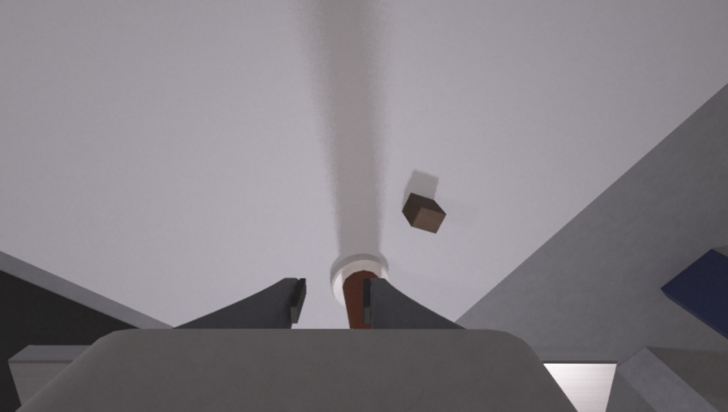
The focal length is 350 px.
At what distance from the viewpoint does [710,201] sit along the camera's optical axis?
185.0 cm

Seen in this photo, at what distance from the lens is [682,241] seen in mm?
1946

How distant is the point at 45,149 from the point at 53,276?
1351 millimetres

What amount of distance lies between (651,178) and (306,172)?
1945 millimetres

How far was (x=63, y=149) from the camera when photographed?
1.254 feet

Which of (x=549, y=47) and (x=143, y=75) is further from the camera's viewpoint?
(x=549, y=47)

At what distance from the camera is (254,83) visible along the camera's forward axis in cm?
38.9

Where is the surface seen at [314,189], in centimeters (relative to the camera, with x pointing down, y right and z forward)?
(-2.2, -6.5, 45.7)

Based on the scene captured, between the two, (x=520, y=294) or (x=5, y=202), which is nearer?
(x=5, y=202)

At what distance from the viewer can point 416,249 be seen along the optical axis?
20.88 inches

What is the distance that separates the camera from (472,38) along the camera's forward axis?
41.1 cm

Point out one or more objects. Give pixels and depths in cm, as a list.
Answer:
- block (423,213): 44.9 cm

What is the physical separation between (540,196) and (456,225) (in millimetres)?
137

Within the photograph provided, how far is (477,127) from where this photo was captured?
1.516ft

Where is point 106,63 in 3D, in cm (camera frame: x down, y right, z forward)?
(-14.5, -26.3, 35.6)

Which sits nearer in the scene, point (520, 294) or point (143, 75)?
point (143, 75)

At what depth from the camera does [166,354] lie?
0.208 feet

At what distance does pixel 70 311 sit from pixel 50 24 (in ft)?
4.840
